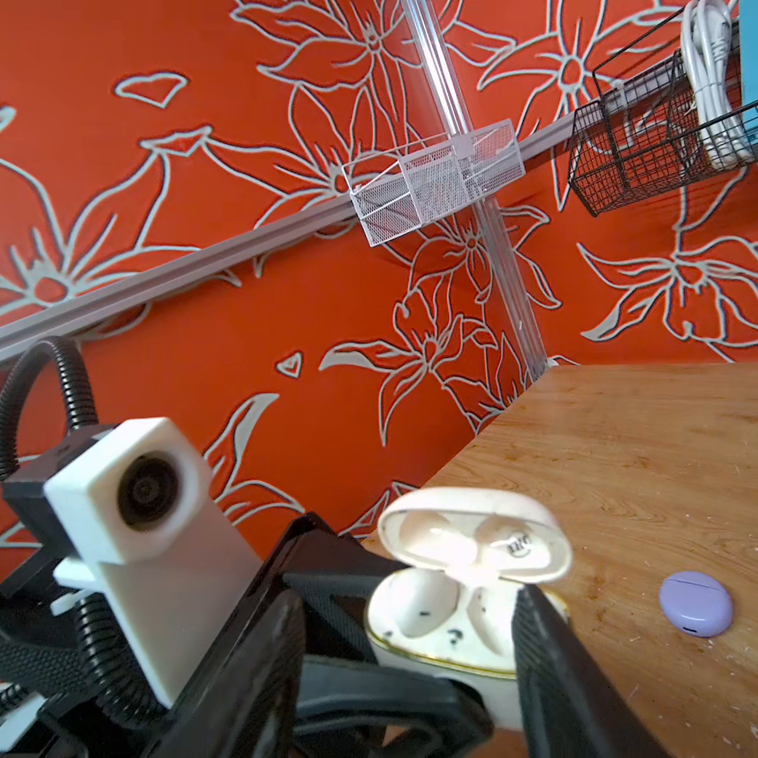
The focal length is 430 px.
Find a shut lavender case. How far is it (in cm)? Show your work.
Pixel: (695, 604)
Endpoints: (689, 634), (703, 574)
Size in pixels = sqrt((703 - 689)^2 + (634 - 574)^2) = 62 px
Real size ≈ 4.6 cm
Depth = focal length * real size / size in pixels = 430 * 4.6 / 62 = 31.9 cm
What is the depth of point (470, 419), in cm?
84.0
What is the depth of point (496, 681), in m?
0.10
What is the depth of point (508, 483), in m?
0.60
